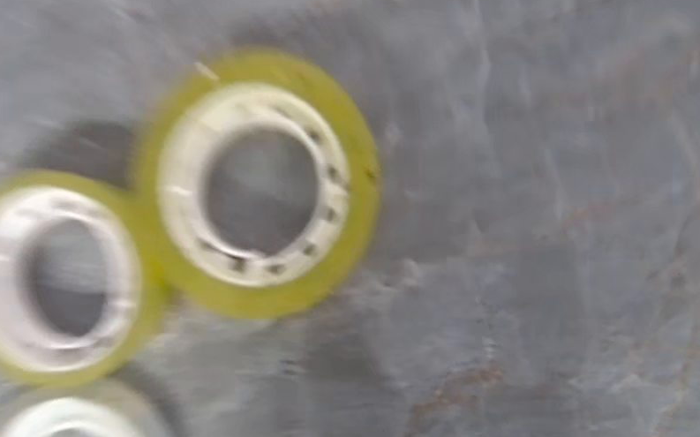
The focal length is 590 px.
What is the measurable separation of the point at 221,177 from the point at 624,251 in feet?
0.299

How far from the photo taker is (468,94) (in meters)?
0.143

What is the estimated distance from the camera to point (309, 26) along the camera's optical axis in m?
0.142

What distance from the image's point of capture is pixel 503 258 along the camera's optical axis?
14.2cm

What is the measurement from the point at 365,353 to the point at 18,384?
87mm

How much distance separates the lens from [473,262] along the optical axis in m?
0.142

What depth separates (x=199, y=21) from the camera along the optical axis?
141 mm

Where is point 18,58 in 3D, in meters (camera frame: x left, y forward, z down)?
(0.080, 0.139, -0.036)

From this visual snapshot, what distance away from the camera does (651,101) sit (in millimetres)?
145

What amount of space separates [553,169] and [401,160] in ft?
0.107

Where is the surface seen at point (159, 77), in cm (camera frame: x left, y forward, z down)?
(4.5, 14.0, -3.0)

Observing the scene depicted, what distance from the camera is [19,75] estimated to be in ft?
0.454

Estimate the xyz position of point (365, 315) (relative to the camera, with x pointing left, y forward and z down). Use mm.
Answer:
(-3, 140, 22)

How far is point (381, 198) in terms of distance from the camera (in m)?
0.141

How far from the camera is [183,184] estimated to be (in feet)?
0.407

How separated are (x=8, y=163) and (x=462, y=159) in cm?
10.7

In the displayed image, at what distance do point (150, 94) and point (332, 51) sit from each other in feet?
0.140

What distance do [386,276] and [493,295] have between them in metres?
0.024
